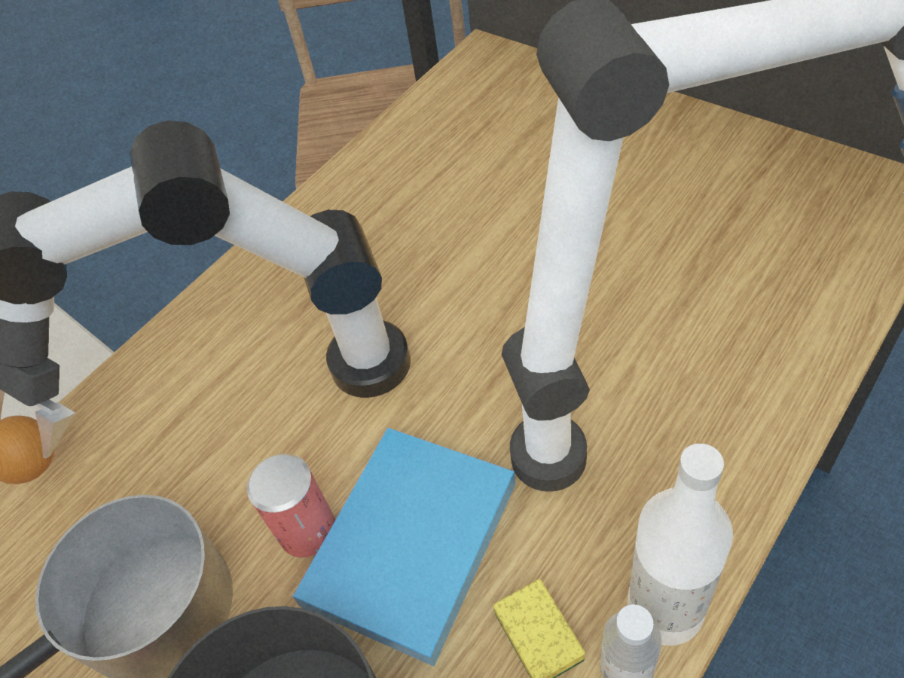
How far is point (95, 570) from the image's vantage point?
0.914 m

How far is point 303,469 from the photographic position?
84.3 cm

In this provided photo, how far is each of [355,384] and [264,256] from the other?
0.232 meters

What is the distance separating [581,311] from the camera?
724mm

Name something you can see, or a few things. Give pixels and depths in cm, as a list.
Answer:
- box (407, 545): 87.8 cm
- can (291, 504): 82.3 cm

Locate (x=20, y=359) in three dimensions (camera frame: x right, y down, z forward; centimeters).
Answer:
(-45.6, 2.2, 88.0)

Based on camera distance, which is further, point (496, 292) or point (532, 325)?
point (496, 292)

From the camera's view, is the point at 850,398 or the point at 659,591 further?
the point at 850,398

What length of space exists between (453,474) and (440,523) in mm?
59

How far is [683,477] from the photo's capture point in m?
0.606

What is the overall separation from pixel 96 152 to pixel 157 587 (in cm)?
222.4

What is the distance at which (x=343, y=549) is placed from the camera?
883mm

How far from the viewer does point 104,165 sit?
8.908 ft

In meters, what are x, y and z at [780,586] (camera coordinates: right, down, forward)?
(0.649, 0.490, 1.649)

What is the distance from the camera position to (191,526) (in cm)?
90.2

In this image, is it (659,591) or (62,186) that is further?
(62,186)

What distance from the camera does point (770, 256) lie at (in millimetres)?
1099

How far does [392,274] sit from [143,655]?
1.887 feet
